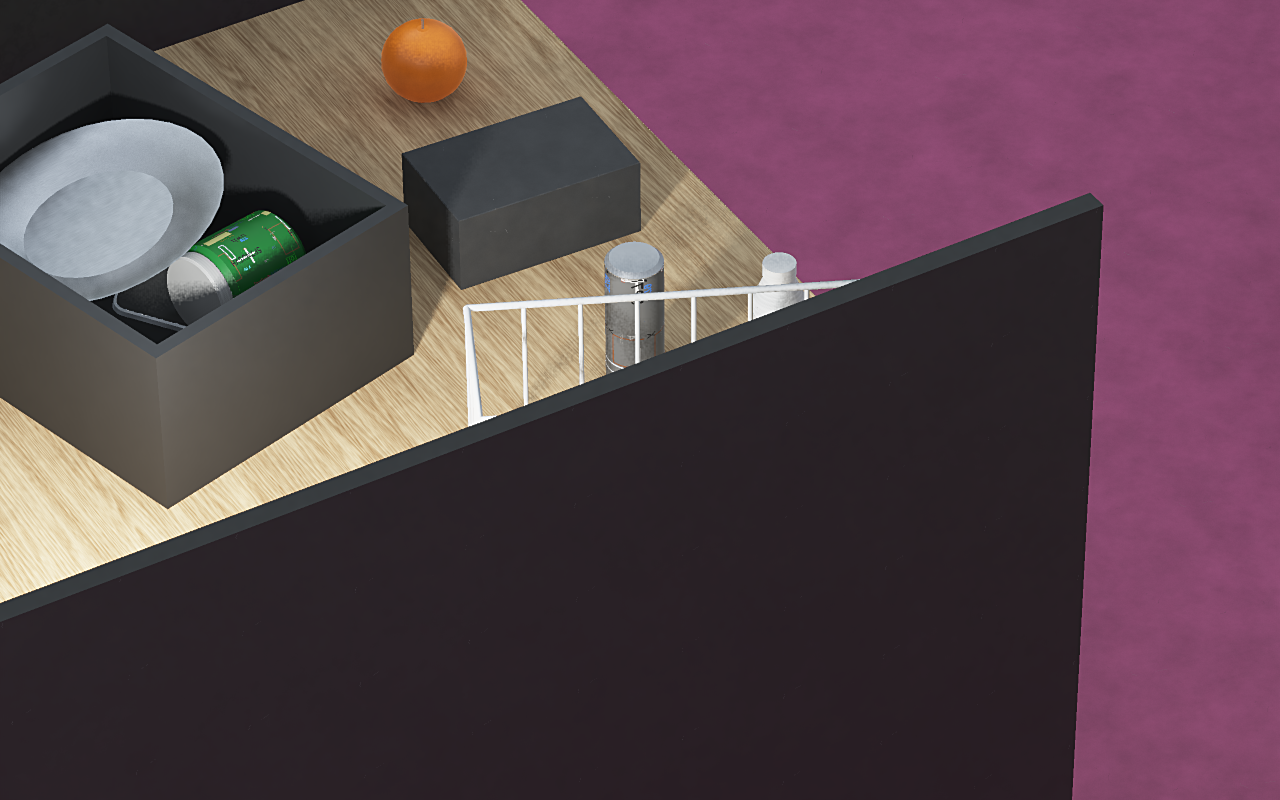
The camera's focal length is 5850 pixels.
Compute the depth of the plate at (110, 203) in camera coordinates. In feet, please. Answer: 17.4 ft.
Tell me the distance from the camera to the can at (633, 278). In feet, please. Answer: 16.9 ft.
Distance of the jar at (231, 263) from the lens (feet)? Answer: 17.0 ft.
